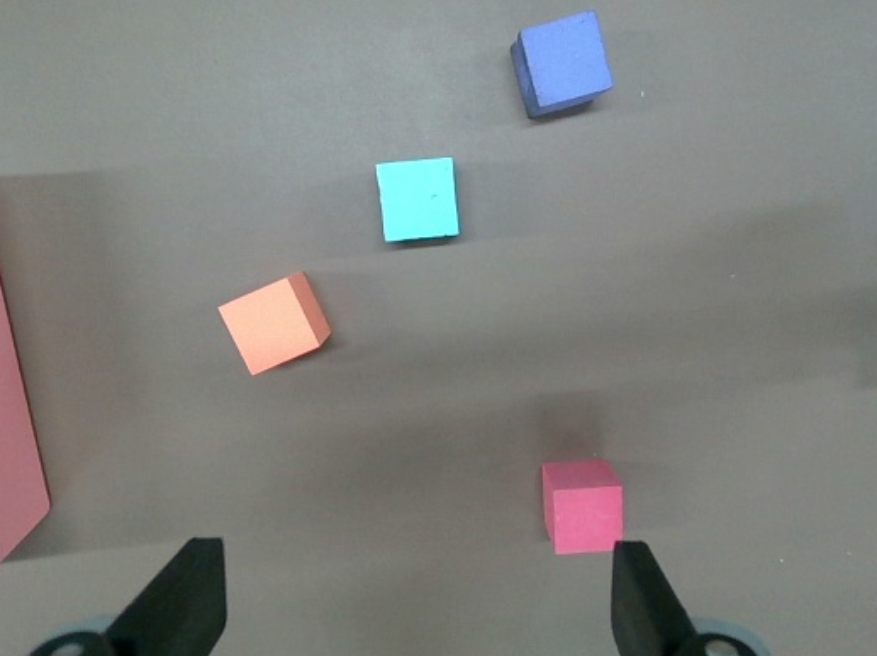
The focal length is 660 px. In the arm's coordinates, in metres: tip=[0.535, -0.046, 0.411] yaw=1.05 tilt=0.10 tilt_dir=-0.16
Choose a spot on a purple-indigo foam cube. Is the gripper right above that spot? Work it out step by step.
Purple-indigo foam cube: pixel (557, 55)
Where the gripper would land: (434, 291)
Gap right in the image ≈ 0.097 m
Gap up in the image ≈ 0.186 m
Image right, in the arm's axes = (cos(yaw), sin(yaw)) = (cos(1.05), sin(1.05)) = (0.498, 0.867)
Image up, in the arm's axes = (-sin(yaw), cos(yaw)) = (-0.867, 0.498)
Move = gap right × image right + gap up × image up = 0.097 × (0.498, 0.867) + 0.186 × (-0.867, 0.498) = (-0.113, 0.177) m
New position = tip + move = (0.535, -0.046) + (-0.113, 0.177) = (0.422, 0.131) m
Distance to move = √((-0.113)² + 0.177²) = 0.210 m
Lined up (within 0.02 m)? 0.210 ≥ 0.02, so no
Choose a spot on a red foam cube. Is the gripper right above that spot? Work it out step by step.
Red foam cube: pixel (584, 490)
Where the gripper would land: (434, 291)
Gap right in the image ≈ 0.122 m
Gap up in the image ≈ -0.160 m
Image right, in the arm's axes = (cos(yaw), sin(yaw)) = (cos(1.05), sin(1.05)) = (0.498, 0.867)
Image up, in the arm's axes = (-sin(yaw), cos(yaw)) = (-0.867, 0.498)
Move = gap right × image right + gap up × image up = 0.122 × (0.498, 0.867) + (-0.160) × (-0.867, 0.498) = (0.199, 0.026) m
New position = tip + move = (0.535, -0.046) + (0.199, 0.026) = (0.734, -0.020) m
Distance to move = √(0.199² + 0.026²) = 0.201 m
Lined up (within 0.02 m)? 0.201 ≥ 0.02, so no
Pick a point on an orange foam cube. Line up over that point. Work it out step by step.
Orange foam cube: pixel (275, 324)
Where the gripper would land: (434, 291)
Gap right in the image ≈ -0.123 m
Gap up in the image ≈ -0.013 m
Image right, in the arm's axes = (cos(yaw), sin(yaw)) = (cos(1.05), sin(1.05)) = (0.498, 0.867)
Image up, in the arm's axes = (-sin(yaw), cos(yaw)) = (-0.867, 0.498)
Move = gap right × image right + gap up × image up = -0.123 × (0.498, 0.867) + (-0.013) × (-0.867, 0.498) = (-0.050, -0.113) m
New position = tip + move = (0.535, -0.046) + (-0.050, -0.113) = (0.485, -0.159) m
Distance to move = √((-0.050)² + (-0.113)²) = 0.124 m
Lined up already (within 0.02 m)? 0.124 ≥ 0.02, so no
